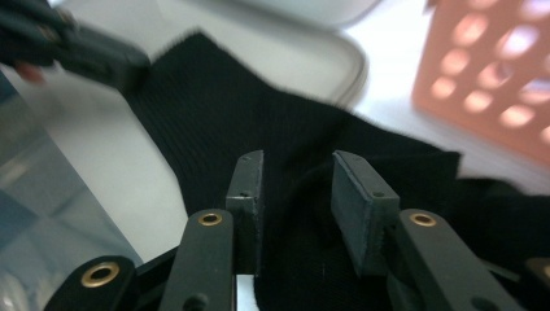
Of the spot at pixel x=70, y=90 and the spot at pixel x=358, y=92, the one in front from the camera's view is the spot at pixel x=358, y=92.
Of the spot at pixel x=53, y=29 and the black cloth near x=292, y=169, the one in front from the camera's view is the black cloth near x=292, y=169.
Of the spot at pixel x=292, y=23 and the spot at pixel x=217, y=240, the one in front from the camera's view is the spot at pixel x=217, y=240.
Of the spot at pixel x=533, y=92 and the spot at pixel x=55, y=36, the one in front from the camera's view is the spot at pixel x=533, y=92.
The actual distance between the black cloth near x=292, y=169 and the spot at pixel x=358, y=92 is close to 7.4 centimeters.
